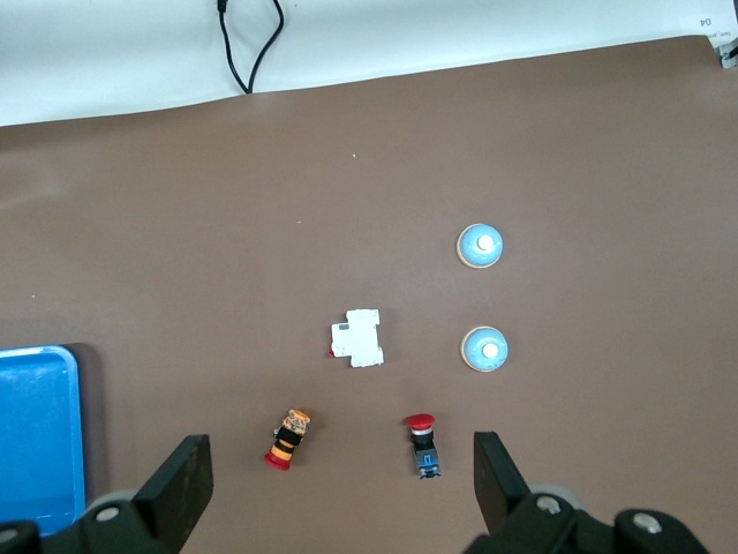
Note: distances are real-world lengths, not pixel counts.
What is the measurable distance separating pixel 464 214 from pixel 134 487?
0.613m

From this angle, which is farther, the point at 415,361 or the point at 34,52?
the point at 34,52

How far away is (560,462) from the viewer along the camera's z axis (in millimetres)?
628

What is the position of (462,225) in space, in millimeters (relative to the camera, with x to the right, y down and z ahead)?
(134, -78, 655)

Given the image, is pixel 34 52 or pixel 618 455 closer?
pixel 618 455

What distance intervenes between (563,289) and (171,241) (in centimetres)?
57.8

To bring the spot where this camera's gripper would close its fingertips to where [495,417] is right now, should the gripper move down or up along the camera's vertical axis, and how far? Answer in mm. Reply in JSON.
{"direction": "down", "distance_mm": 137}

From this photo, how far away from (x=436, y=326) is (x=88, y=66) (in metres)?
0.663

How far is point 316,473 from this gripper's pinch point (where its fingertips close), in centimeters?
51.6

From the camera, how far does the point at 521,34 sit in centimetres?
67.9

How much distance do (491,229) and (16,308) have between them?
27.50 inches

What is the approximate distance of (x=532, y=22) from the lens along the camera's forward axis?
0.680 metres

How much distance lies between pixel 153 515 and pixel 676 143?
795mm

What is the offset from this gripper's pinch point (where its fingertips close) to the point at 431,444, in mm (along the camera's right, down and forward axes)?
(92, 164, 437)

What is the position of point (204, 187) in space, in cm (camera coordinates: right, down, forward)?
(-24.8, -13.6, 66.1)

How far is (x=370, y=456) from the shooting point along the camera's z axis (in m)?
0.630

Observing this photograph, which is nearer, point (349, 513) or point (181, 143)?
point (349, 513)

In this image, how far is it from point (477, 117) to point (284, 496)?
24.40 inches

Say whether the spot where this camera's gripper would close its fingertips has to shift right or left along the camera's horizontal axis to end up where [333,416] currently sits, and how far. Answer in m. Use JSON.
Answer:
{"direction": "left", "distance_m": 0.043}

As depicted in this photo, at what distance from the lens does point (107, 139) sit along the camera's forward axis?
668 mm

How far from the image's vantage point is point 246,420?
0.634 meters

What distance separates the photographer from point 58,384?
0.634 metres

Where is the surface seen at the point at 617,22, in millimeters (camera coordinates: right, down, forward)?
(378, -394, 679)

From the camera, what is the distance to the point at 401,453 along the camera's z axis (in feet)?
2.067

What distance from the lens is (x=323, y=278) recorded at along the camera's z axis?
650mm
